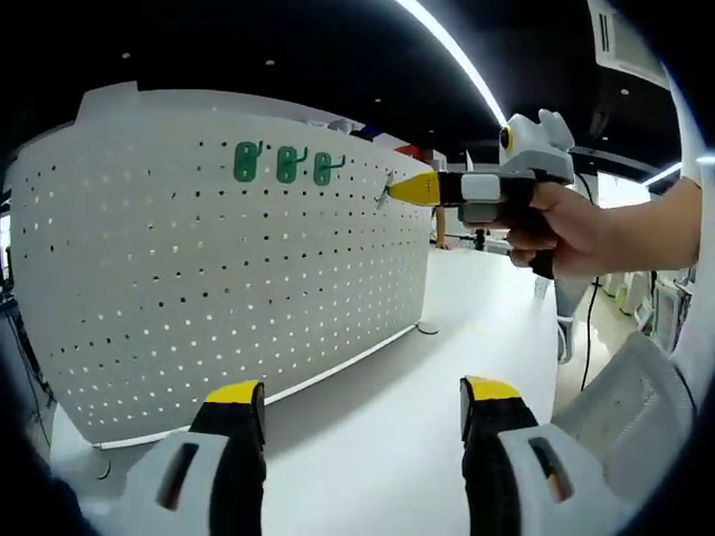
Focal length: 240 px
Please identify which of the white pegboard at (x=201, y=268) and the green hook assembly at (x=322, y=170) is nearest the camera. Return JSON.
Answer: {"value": "white pegboard"}
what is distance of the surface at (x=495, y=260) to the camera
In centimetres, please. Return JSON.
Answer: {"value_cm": 144.1}
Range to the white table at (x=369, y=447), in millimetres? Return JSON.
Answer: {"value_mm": 229}
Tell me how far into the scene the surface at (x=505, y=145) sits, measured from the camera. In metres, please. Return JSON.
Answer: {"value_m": 0.177}
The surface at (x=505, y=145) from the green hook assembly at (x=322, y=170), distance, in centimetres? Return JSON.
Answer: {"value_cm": 21.9}
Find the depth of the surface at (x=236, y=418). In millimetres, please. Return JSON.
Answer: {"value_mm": 70}
